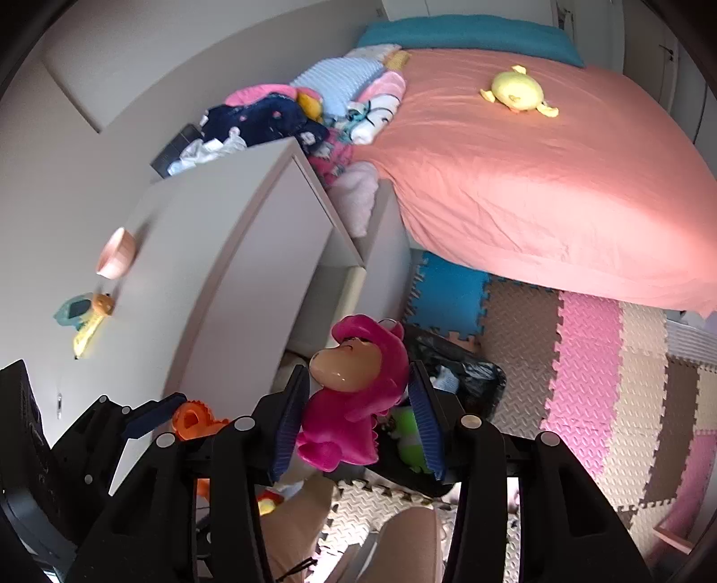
How far is the black bin seen at (465, 381) from me, looking through this camera? Answer: Approx. 25.6in
How far is the yellow plush toy seen at (515, 92) from me, looking through this camera? Answer: Approx. 22.0in
How far is the foam floor mat seen at (582, 381) from me, looking through this camera? Answer: Approx. 25.6in
How far is the pink bed seen at (515, 189) from me, looking through this camera? Answer: Approx. 21.7in
